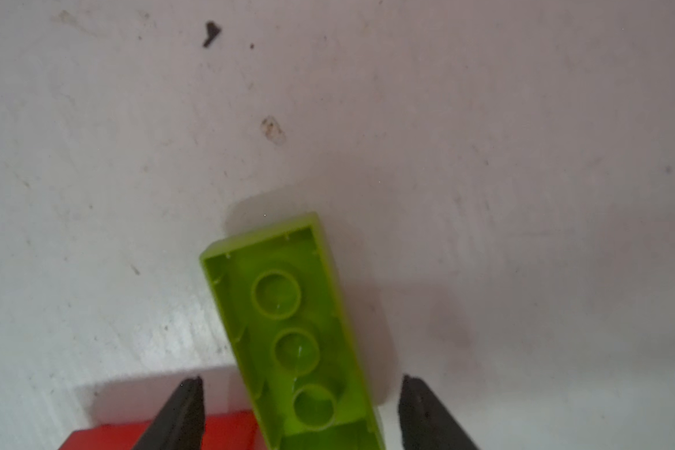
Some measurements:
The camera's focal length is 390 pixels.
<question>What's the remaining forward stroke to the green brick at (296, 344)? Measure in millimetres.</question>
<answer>Roughly 14 mm.</answer>
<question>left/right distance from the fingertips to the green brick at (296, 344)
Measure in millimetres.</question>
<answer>Right 1 mm.</answer>
